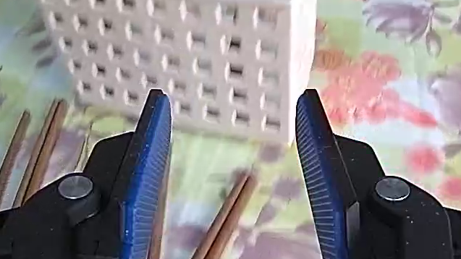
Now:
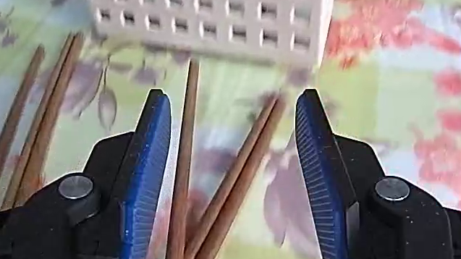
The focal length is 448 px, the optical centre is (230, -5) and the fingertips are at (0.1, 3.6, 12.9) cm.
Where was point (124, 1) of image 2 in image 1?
[103, 77]
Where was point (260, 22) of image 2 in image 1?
[232, 105]
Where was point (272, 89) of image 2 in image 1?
[244, 165]
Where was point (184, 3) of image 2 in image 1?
[159, 84]
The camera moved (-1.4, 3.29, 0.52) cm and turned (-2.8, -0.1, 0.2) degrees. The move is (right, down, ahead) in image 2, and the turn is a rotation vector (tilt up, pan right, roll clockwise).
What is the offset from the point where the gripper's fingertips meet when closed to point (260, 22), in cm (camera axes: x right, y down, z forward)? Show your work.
Match in image 1: (232, 105)
Lens distortion: small
With the camera's turn undone = (232, 105) rotated by (2.8, 0.1, -0.2) degrees = (233, 82)
Shift in y = 82 - 22 = 60 px
Pixels from centre = 82 - (-5) = 87 px
Depth = (focal length * move down - pixels from centre * move ahead) / shift = (448 * 3.29 - 87 * 0.52) / 60 = (1473.92 - 45.24) / 60 = 1428.68 / 60 = 23.8 cm
Right of the camera = (x - centre x) * depth / focal length = (260 - 230) * 23.8 / 448 = 1.6 cm
Down from the camera = (y - centre y) * depth / focal length = (22 - (-5)) * 23.8 / 448 = 1.4 cm
Offset = (right, down, depth) - fingertips = (1.6, 1.4, 23.8) - (0.1, 3.6, 12.9) = (1.5, -2.2, 10.9) cm
Between the fingers? no
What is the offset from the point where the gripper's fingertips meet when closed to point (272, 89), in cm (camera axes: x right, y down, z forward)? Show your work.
Match in image 1: (244, 165)
Lens distortion: too large to triangulate
Estimated depth ≈ 23.8 cm
Right of the camera = (x - centre x) * depth / focal length = (272 - 230) * 23.8 / 448 = 2.2 cm
Down from the camera = (y - centre y) * depth / focal length = (89 - (-5)) * 23.8 / 448 = 5.0 cm
Offset = (right, down, depth) - fingertips = (2.2, 5.0, 23.8) - (0.1, 3.6, 12.9) = (2.1, 1.4, 10.9) cm
Between the fingers? no
